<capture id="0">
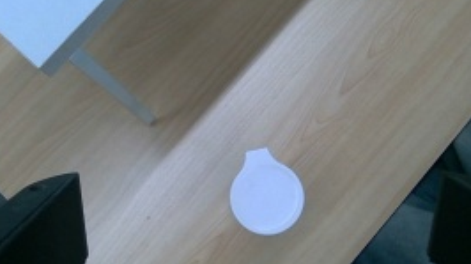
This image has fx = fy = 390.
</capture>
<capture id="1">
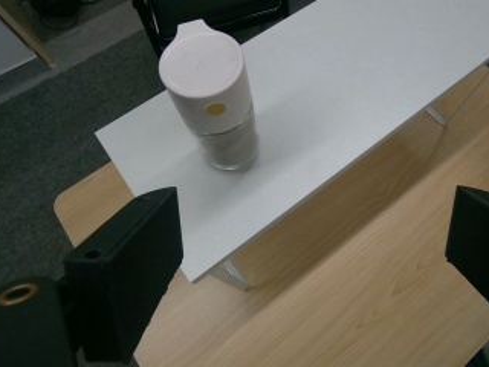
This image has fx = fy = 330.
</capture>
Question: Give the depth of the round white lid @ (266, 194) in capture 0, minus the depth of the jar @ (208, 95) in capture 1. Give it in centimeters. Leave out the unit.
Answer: 8.5

